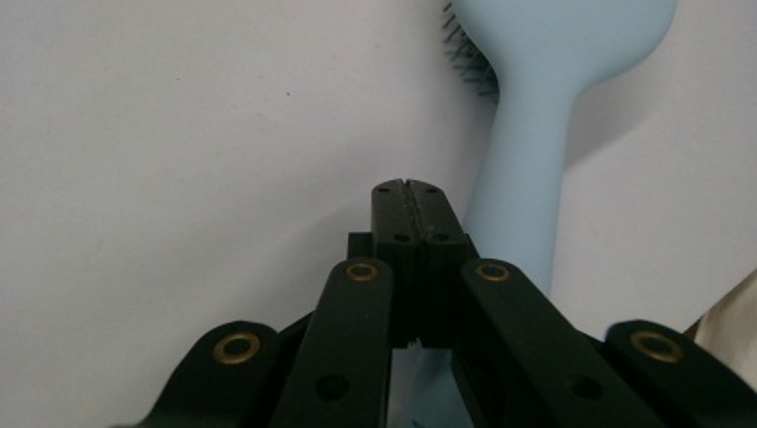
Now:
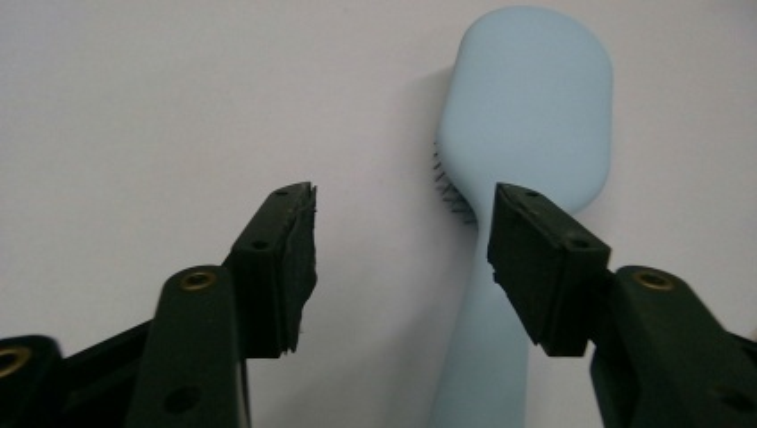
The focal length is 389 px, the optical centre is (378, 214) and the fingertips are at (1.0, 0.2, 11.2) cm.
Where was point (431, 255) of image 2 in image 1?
[438, 132]
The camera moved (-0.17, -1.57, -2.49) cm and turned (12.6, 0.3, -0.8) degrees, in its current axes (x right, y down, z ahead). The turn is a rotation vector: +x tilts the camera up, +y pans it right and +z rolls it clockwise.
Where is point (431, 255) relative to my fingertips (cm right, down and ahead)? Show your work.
Match in image 1: (438, 132)
Lens distortion: small
With the camera's turn undone = (438, 132) rotated by (-12.6, -0.3, 0.8) degrees = (435, 220)
Parallax in y = 220 - 255 = -35 px
Pixels from centre = 220 - 214 = 6 px
Depth = (focal length * move down - pixels from centre * move ahead) / parallax = (389 * (-1.57) - 6 * (-2.49)) / (-35) = (-610.73 - (-14.94)) / (-35) = -595.79 / (-35) = 17.0 cm
Right of the camera = (x - centre x) * depth / focal length = (431 - 378) * 17.0 / 389 = 2.3 cm
Down from the camera = (y - centre y) * depth / focal length = (255 - 214) * 17.0 / 389 = 1.8 cm
Offset = (right, down, depth) - fingertips = (2.3, 1.8, 17.0) - (1.0, 0.2, 11.2) = (1.3, 1.6, 5.8) cm
Is that point where the fingertips would close? no
